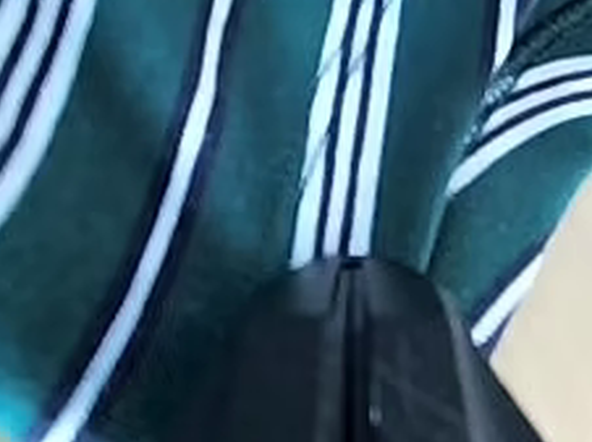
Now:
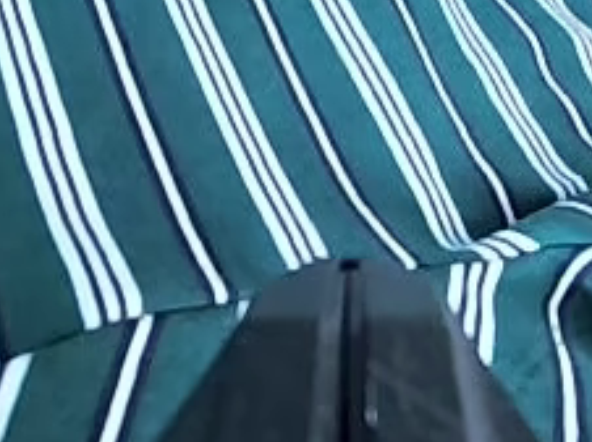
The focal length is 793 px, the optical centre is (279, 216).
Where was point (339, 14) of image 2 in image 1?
out of view
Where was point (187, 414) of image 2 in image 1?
on the gripper
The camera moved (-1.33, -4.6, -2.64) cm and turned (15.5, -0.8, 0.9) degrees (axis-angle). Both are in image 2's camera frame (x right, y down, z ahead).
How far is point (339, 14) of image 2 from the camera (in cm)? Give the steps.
Same point in image 1: out of view, so can't triangulate
Estimated depth ≈ 21.4 cm
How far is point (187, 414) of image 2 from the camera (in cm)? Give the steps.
Same point in image 1: it moves with the camera, so can't triangulate
Estimated depth ≈ 6.8 cm
